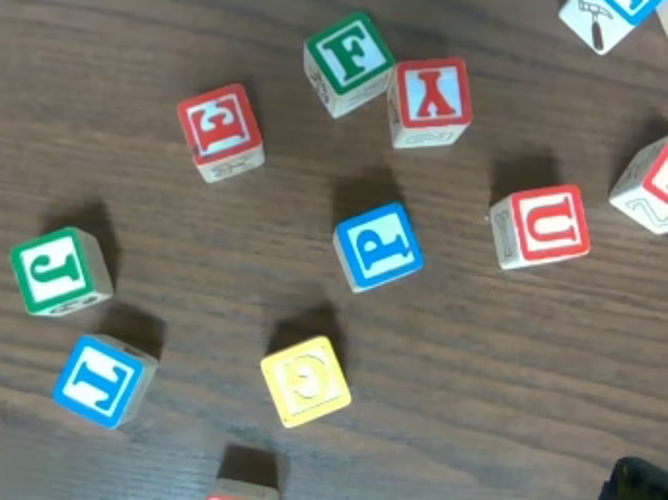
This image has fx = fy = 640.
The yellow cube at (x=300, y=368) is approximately 30 millimetres in width.
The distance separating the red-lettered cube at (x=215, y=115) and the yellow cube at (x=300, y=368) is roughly 114 millimetres.
